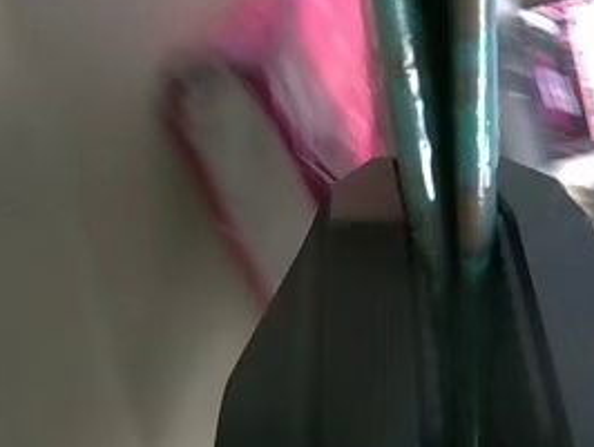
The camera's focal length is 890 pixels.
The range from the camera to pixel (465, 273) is 2.9 inches.
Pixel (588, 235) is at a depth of 2.8 inches.
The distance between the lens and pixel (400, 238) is 2.8 inches.
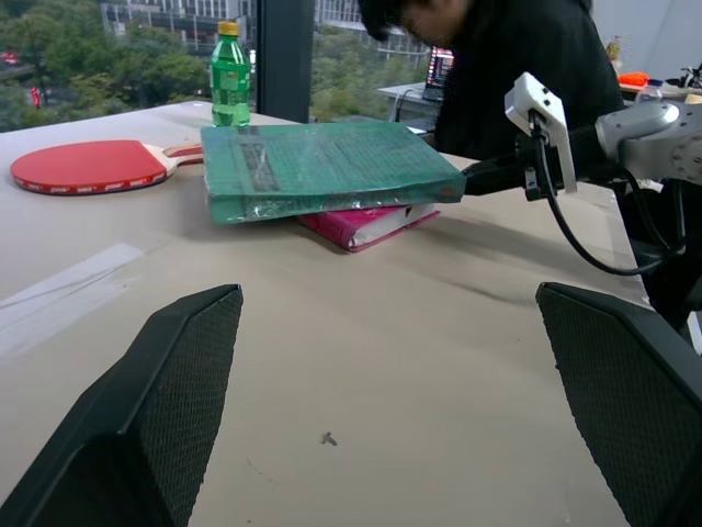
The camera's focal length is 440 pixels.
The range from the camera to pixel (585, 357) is 3.2 inches.
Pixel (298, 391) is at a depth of 9.0 inches.
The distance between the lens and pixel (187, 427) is 2.7 inches.
